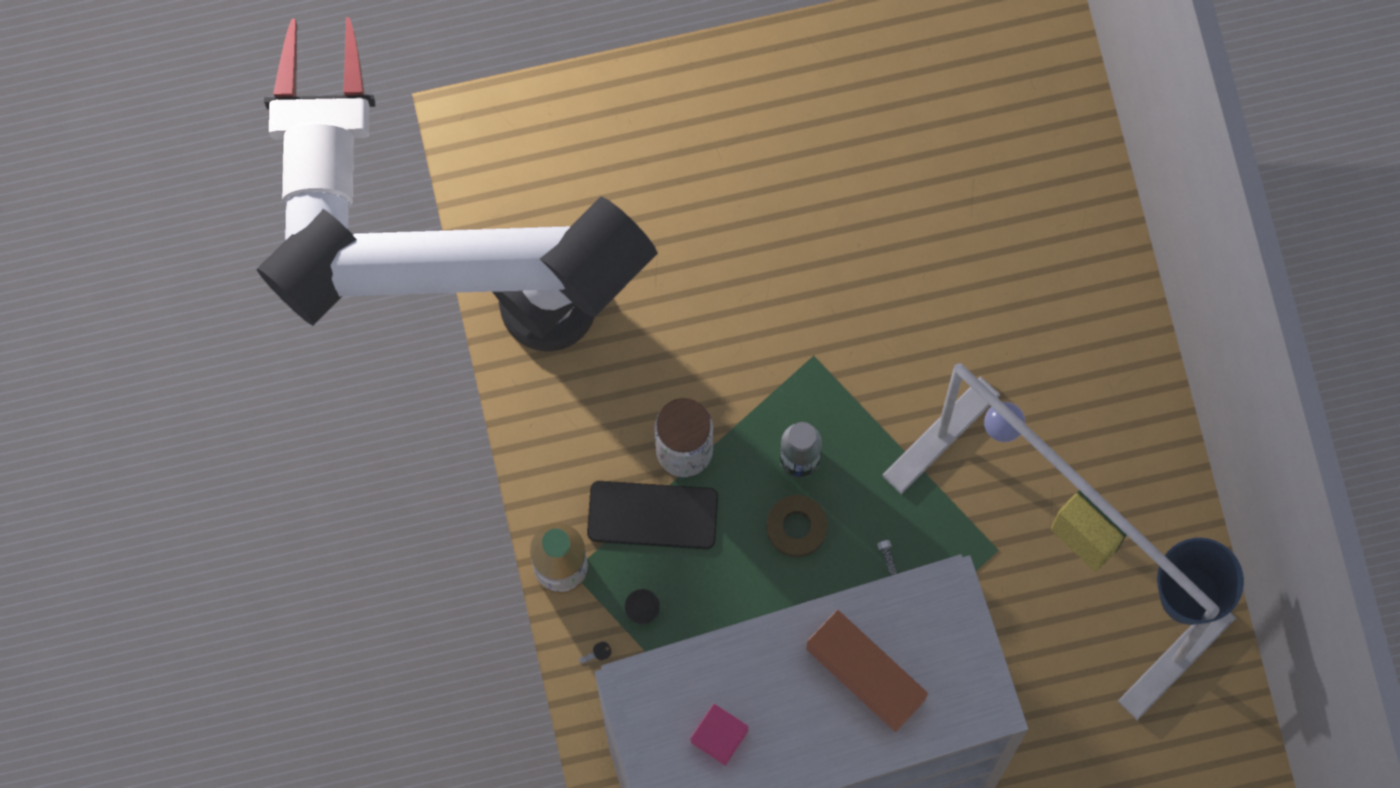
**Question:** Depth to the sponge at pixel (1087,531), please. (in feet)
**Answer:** approximately 13.3 feet

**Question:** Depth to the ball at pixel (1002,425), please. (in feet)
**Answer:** approximately 13.4 feet

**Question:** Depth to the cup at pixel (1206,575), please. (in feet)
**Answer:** approximately 13.5 feet

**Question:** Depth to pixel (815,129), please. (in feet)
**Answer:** approximately 14.7 feet

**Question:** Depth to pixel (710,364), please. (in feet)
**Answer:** approximately 14.5 feet

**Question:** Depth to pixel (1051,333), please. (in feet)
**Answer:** approximately 14.5 feet

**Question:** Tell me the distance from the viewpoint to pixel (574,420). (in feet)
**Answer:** approximately 14.4 feet

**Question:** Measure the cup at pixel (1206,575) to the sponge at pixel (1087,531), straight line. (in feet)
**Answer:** approximately 0.5 feet

